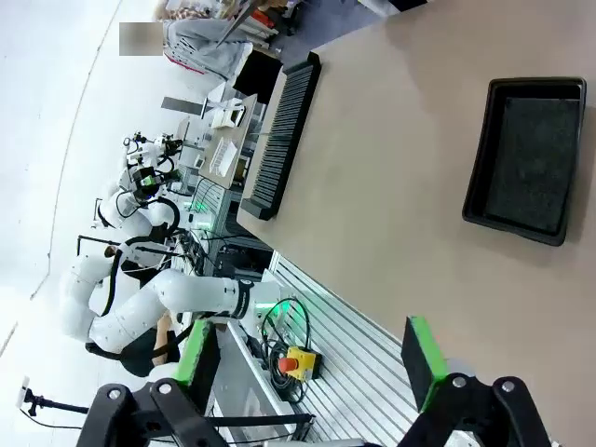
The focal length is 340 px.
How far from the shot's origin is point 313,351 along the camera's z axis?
869 millimetres

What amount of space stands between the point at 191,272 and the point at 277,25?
325.3cm

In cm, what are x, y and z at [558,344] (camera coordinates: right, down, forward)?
(26.7, 11.8, 25.6)

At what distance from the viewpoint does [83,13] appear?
10.896ft

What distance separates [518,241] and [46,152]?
5.368 m

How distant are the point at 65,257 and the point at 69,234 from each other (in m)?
0.411

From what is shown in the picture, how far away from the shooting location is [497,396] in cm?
9.5

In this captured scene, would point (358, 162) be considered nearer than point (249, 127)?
Yes

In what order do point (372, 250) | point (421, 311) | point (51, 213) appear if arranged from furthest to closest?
point (51, 213), point (372, 250), point (421, 311)

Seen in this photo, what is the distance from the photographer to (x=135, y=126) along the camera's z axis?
14.420ft

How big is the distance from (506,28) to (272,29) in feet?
14.107

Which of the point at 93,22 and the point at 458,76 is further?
the point at 93,22

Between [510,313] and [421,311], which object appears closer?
[510,313]

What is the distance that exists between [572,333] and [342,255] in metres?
0.425

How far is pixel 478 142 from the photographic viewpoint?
1.308 ft

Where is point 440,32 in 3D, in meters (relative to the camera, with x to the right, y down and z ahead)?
(0.248, -0.349, 0.482)

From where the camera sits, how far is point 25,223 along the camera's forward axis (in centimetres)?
389.8

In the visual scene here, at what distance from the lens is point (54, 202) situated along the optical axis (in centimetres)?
409.2

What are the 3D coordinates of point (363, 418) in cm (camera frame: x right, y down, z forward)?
(14.4, 42.4, 66.0)

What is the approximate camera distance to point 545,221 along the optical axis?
29.2 cm

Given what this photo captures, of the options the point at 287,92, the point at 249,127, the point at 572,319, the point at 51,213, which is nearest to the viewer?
the point at 572,319

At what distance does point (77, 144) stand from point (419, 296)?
201.61 inches

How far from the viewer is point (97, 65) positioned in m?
3.750
